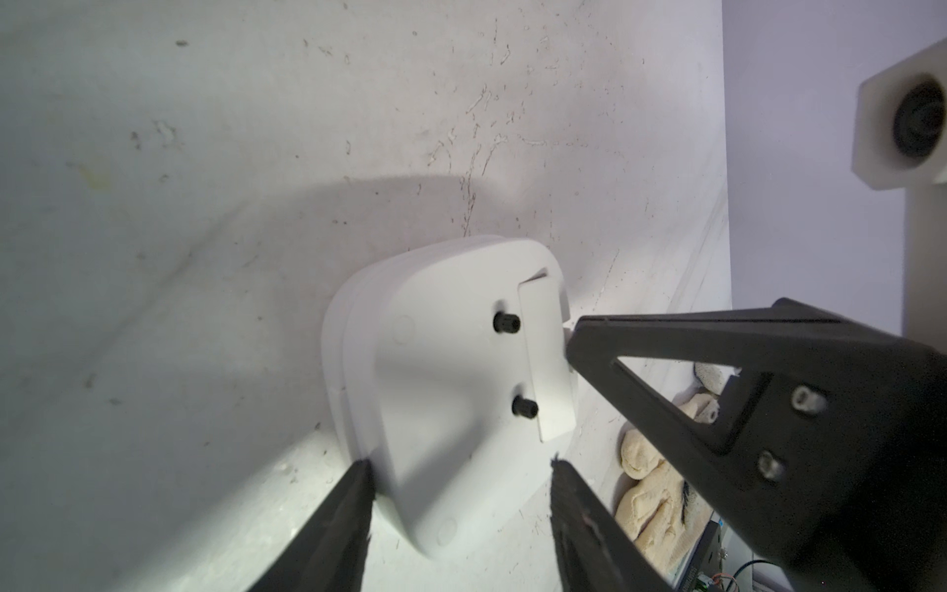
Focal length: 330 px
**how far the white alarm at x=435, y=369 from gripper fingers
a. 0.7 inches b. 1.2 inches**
b

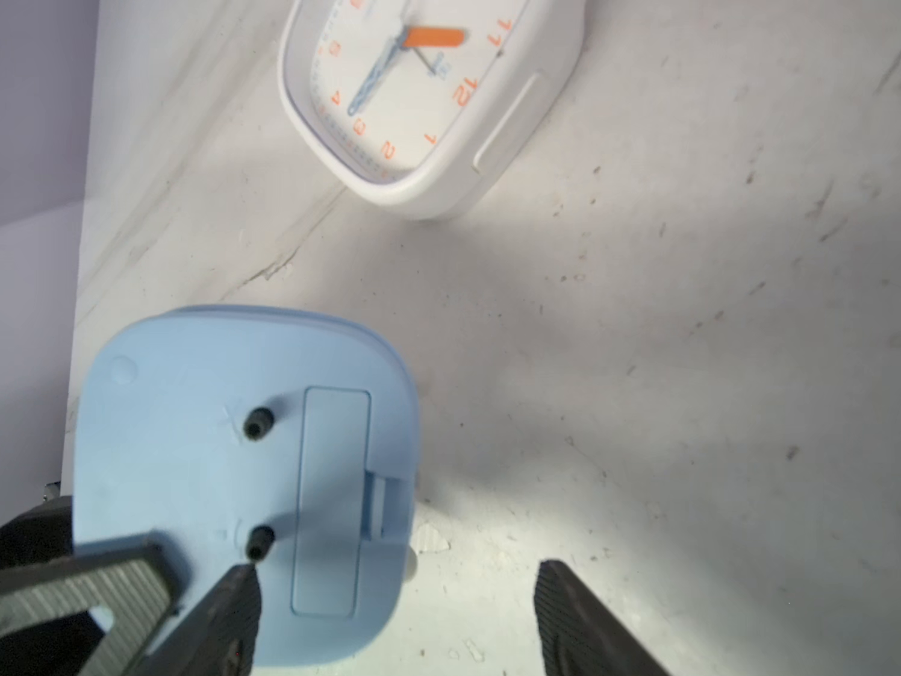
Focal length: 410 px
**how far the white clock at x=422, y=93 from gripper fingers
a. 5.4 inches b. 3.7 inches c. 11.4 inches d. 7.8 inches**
a

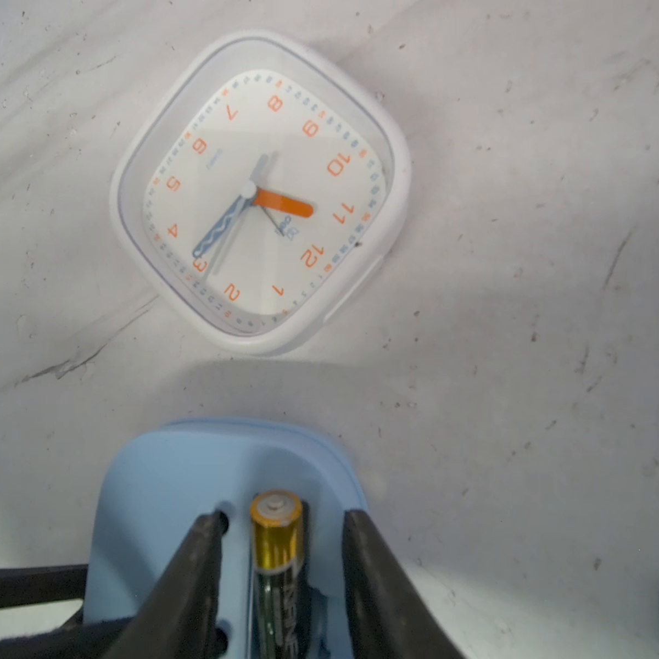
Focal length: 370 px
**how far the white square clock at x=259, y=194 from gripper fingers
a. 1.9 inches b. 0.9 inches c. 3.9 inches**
c

